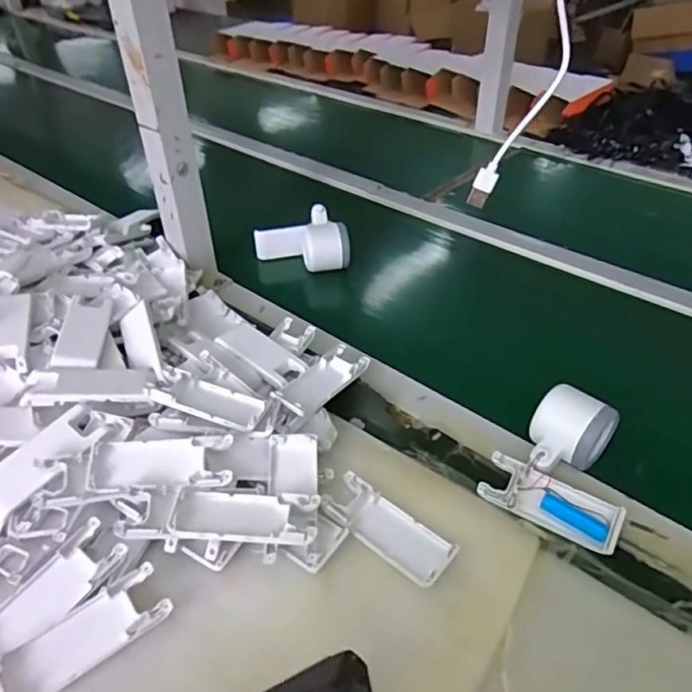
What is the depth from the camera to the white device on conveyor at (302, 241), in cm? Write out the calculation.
Edges: (253, 238), (349, 238)
True span parallel to the image plane: about 12.4 cm
Span in pixels = 349 - 253 = 96 px
Focal length: about 580 px
Distance = focal length * true span / span in pixels = 580 * 12.4 / 96 = 74.9 cm
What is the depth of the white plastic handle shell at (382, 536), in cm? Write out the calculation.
Edges: (322, 495), (438, 577)
True span parallel to the image plane: about 10.7 cm
Span in pixels = sqrt((438 - 322)^2 + (577 - 495)^2) = 142 px
Distance = focal length * true span / span in pixels = 580 * 10.7 / 142 = 43.7 cm
